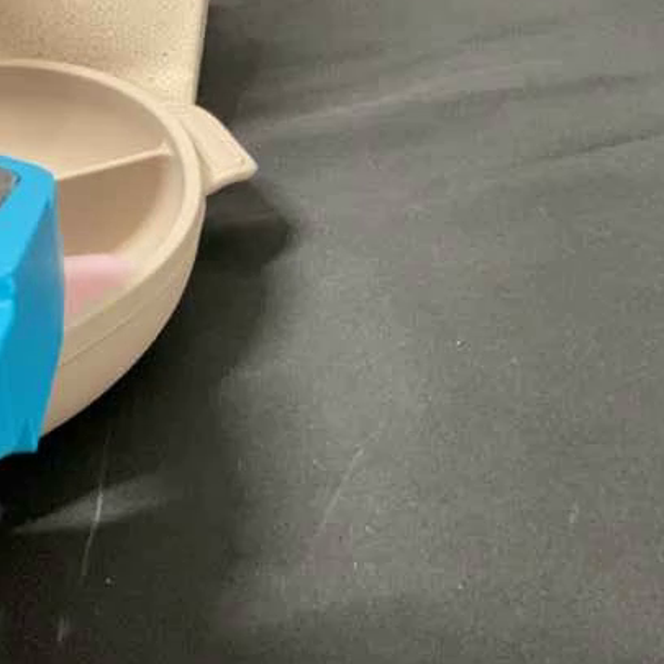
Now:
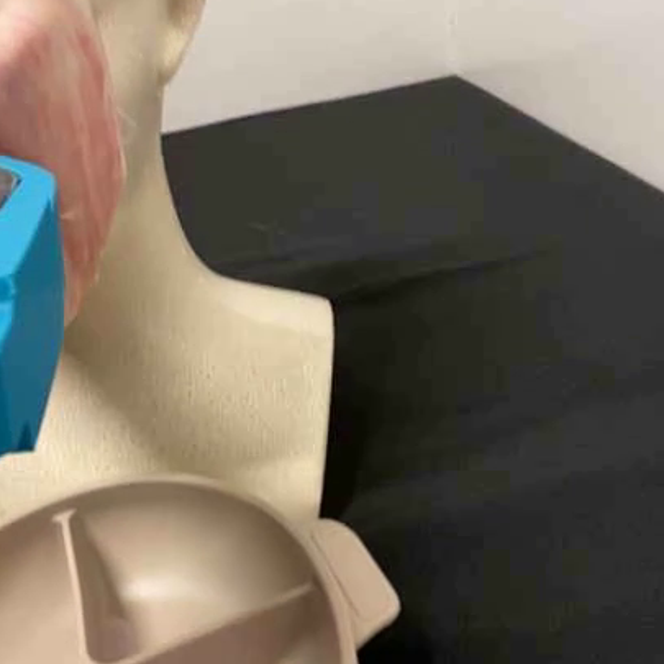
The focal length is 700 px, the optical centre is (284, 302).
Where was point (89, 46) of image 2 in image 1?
out of view
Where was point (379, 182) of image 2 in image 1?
out of view
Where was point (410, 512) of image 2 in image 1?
[293, 136]
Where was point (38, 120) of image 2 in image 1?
out of view
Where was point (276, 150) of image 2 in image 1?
out of view
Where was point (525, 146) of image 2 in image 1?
out of view
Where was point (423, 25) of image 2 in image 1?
out of view
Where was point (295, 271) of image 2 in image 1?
out of view
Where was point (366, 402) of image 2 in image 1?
[259, 52]
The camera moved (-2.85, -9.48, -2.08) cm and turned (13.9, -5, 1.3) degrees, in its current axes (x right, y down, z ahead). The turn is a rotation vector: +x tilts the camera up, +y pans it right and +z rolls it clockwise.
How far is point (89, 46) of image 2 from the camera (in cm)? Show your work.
Same point in image 1: out of view, so can't triangulate
Estimated depth ≈ 21.6 cm
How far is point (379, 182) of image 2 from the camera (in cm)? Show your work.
Same point in image 1: out of view, so can't triangulate
Estimated depth ≈ 68.2 cm
